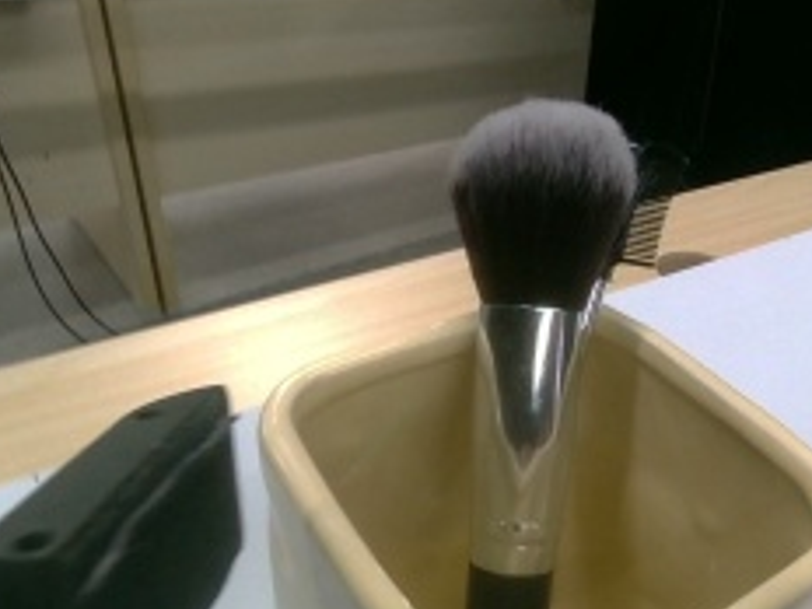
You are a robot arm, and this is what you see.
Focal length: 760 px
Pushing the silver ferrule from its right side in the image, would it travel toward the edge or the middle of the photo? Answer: The middle
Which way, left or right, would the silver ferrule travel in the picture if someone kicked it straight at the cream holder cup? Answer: Right
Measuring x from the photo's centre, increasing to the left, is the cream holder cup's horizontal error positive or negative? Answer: Negative
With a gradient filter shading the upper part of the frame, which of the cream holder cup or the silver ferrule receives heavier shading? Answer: The silver ferrule
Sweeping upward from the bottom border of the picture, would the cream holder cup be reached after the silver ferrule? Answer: No
